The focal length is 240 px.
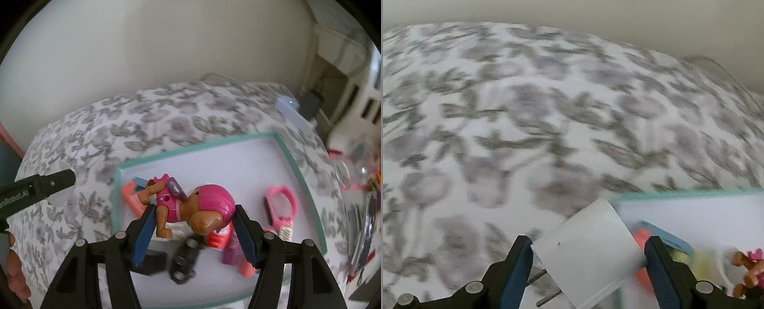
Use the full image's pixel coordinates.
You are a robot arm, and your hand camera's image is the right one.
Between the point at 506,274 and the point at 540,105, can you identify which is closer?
the point at 506,274

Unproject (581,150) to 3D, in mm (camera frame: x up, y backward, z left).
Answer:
(5, -278, -9)

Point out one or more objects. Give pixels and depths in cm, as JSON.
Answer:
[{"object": "charger", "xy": [591, 255], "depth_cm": 9.9}]

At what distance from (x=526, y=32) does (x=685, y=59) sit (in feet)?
1.033

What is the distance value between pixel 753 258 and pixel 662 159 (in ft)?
0.542

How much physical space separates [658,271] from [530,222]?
0.540ft

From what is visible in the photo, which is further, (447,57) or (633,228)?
(447,57)

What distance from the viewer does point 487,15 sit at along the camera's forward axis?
1.361ft

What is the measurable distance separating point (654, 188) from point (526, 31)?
1.117 feet

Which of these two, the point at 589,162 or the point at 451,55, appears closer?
the point at 589,162

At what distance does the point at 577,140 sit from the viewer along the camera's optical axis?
0.285 metres

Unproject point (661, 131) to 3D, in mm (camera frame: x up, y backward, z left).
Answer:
(31, -306, -115)

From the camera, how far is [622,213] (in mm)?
240

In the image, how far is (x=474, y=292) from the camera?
66 mm

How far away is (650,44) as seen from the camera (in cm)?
42.6

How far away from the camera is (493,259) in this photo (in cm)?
20.6

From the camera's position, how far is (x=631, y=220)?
23.8 centimetres

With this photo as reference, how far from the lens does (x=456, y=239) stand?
211mm
